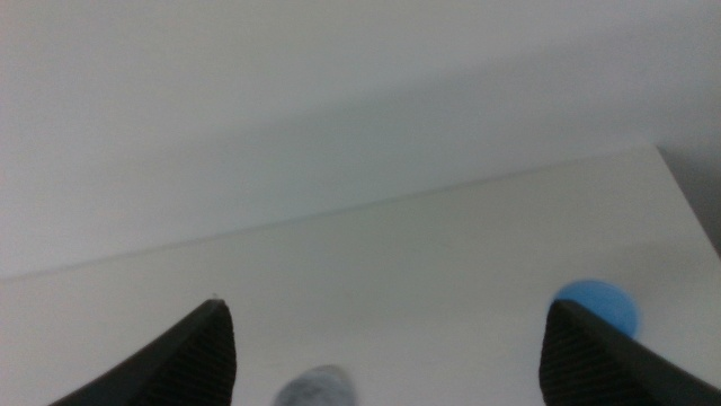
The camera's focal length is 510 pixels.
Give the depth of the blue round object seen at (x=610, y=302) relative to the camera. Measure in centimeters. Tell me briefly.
The depth of the blue round object seen at (x=610, y=302) is 42.7 centimetres.

